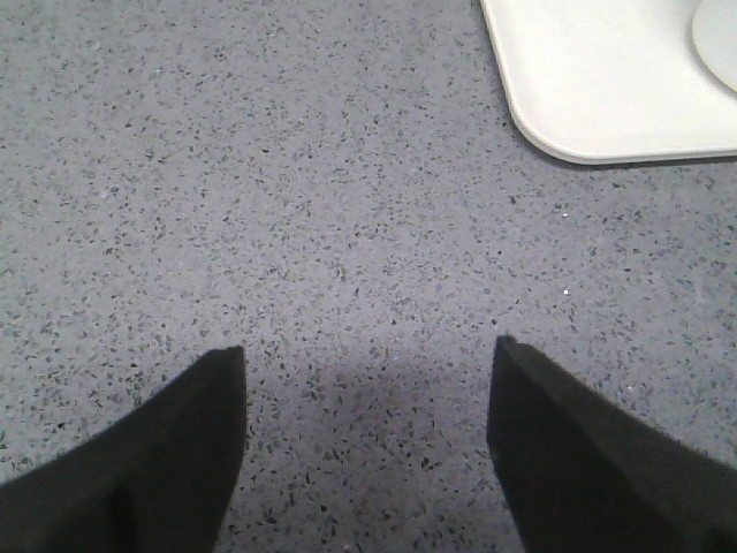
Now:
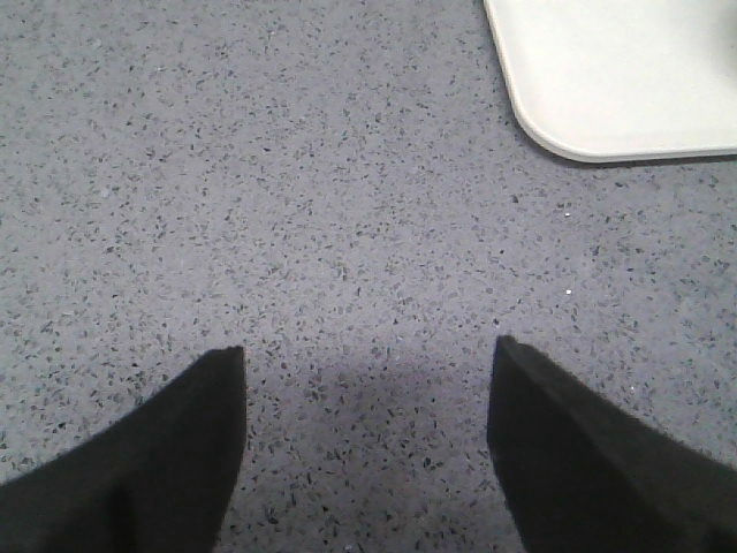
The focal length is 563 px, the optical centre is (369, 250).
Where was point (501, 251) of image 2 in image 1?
[499, 252]
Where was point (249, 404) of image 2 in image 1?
[248, 404]
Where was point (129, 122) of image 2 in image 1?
[128, 124]
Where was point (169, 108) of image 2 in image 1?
[168, 110]
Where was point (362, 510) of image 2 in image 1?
[360, 510]
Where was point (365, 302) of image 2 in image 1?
[363, 302]
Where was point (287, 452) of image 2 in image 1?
[285, 452]
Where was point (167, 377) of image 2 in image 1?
[166, 377]
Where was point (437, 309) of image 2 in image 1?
[434, 309]
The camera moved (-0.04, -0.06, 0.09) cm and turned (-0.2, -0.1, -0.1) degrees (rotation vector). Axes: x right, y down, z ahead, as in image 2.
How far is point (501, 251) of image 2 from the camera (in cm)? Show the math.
Same point in image 1: (499, 252)
Lens distortion: small
Without the rotation = (499, 252) rotated by (0.2, 0.1, 0.1) degrees = (500, 250)
Shift in x = 500 - 501 = -1 px, too small to triangulate
Estimated depth ≈ 24.1 cm
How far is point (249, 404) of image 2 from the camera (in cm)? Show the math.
Same point in image 1: (248, 404)
Lens distortion: small
Without the rotation = (248, 404) rotated by (0.2, 0.1, 0.1) degrees = (249, 402)
Shift in y = 402 - 404 = -2 px, too small to triangulate
Estimated depth ≈ 20.4 cm
